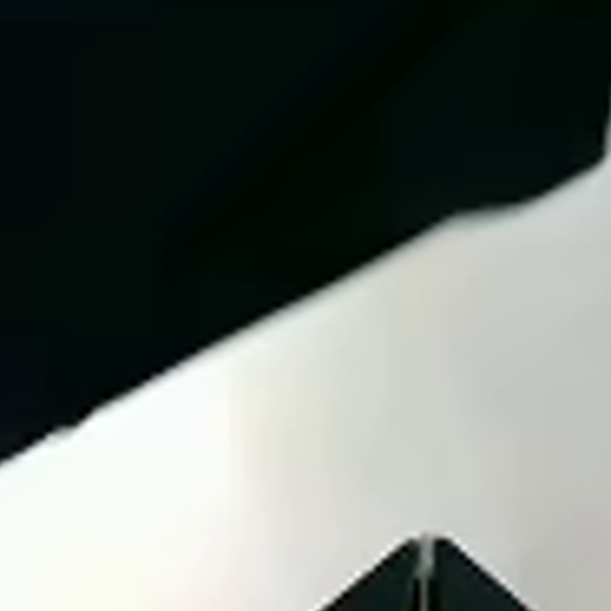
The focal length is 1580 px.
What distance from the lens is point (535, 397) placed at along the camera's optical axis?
2.024 ft

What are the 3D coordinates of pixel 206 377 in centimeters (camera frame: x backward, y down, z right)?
(-53.1, 2.4, -3.3)

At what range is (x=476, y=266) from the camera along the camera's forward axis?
607 mm

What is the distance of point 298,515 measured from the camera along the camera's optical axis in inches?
21.46

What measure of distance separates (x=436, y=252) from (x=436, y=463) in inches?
3.12

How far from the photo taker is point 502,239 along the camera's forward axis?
616mm

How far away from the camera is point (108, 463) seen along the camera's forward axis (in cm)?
50.6

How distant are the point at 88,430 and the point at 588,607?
0.23 metres

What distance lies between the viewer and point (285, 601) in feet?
1.76

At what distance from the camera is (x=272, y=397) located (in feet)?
1.79

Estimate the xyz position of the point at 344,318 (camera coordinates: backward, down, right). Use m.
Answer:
(-0.567, 0.005, 0.014)

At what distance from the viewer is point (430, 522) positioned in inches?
22.77

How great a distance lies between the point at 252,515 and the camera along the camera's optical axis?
535 millimetres

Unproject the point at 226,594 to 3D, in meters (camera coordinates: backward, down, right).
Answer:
(-0.525, 0.096, -0.026)

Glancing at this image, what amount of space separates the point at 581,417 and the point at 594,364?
23mm

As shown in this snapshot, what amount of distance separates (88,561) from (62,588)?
0.01m

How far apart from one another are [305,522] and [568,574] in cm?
12.8
